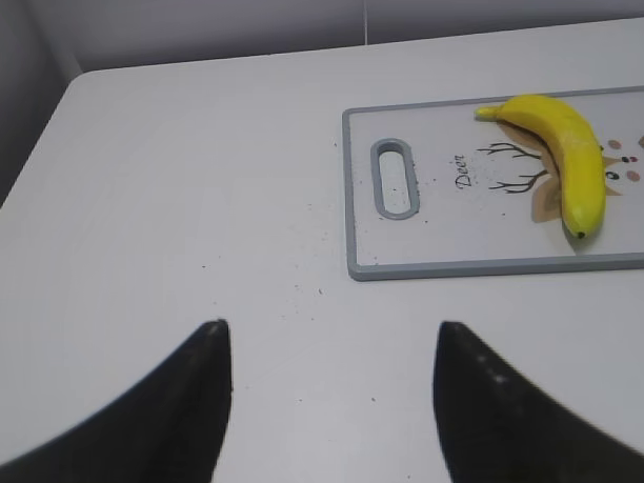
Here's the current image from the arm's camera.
How far back from the lens is the board seen at x=457, y=261?
About 42.4 centimetres
How far back from the lens is the spot at x=463, y=353?
About 10.1 centimetres
How far back from the lens is the spot at x=314, y=65?
About 64.2 centimetres
How far back from the lens is the spot at x=72, y=288?
About 45.1 centimetres
How far back from the lens is the spot at x=501, y=422?
About 8.2 centimetres
How far back from the lens is the spot at x=78, y=292?
About 44.8 centimetres
